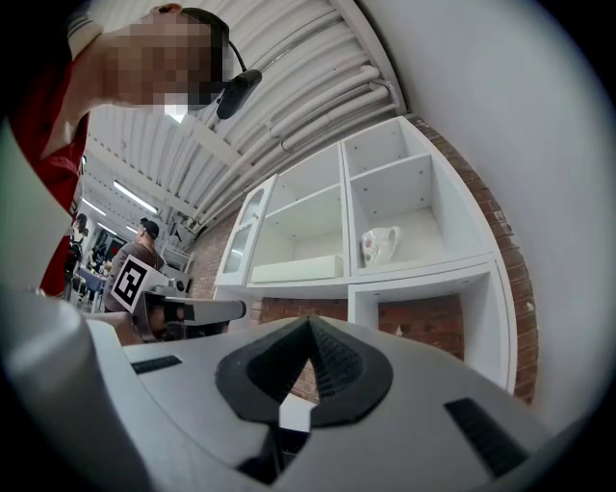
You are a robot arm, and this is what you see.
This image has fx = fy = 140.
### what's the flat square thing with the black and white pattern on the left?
It's a fiducial marker tag, the kind used for tracking.

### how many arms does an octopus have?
Eight.

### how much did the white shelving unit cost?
Can't tell from a photo.

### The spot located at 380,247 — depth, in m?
0.291

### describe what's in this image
A fisheye view past a gripper's dark jaws shows a white shelving unit against a brick wall, a person in red with a blurred face close by on the left, and other people further back in a room with a white ribbed ceiling.

